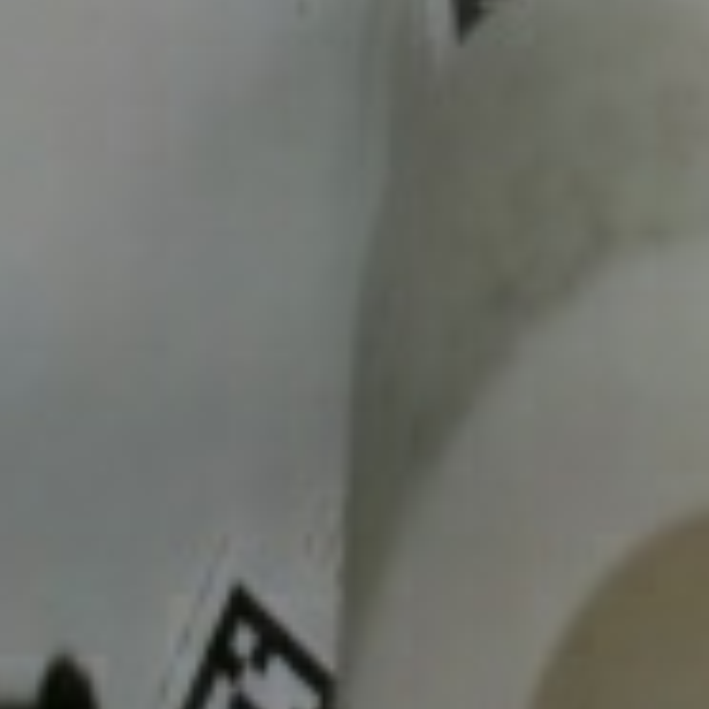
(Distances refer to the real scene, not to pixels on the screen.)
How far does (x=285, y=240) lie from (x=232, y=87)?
0.013 m

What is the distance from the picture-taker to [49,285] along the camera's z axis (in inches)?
6.44

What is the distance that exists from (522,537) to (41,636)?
123 millimetres

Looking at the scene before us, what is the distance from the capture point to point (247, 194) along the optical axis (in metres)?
0.160

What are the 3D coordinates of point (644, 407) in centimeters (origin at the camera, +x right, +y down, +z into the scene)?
(1.5, 0.2, 6.1)

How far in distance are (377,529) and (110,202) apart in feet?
0.333

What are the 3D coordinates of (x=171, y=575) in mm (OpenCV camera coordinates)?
(-24, 17, 172)

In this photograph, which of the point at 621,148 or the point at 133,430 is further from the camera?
the point at 133,430

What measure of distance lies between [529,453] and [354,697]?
1.2cm

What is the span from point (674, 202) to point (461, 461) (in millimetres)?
14

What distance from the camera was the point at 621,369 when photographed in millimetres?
60

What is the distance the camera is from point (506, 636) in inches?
2.50

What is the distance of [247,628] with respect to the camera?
0.173 metres

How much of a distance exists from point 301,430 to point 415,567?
0.104 meters

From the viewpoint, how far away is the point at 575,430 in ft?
0.200

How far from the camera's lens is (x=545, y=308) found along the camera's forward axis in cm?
6.0

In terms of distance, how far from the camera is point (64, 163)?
16.0 centimetres

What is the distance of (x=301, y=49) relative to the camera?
0.511 ft

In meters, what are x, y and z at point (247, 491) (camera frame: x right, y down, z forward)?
(-0.014, 0.010, 0.169)
